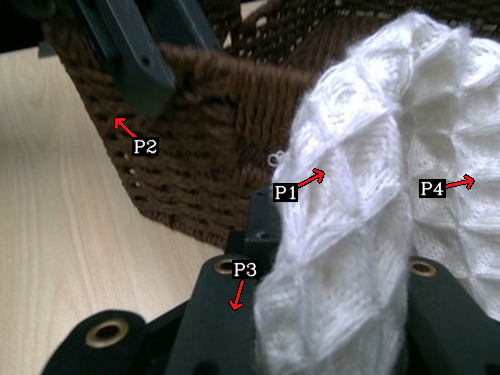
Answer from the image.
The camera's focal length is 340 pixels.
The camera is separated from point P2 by 16.8 centimeters.
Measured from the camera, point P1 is 6.2 centimeters away.
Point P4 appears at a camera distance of 8.4 centimeters.
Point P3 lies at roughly 6.4 centimeters from the camera.
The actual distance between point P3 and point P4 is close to 6.8 centimeters.
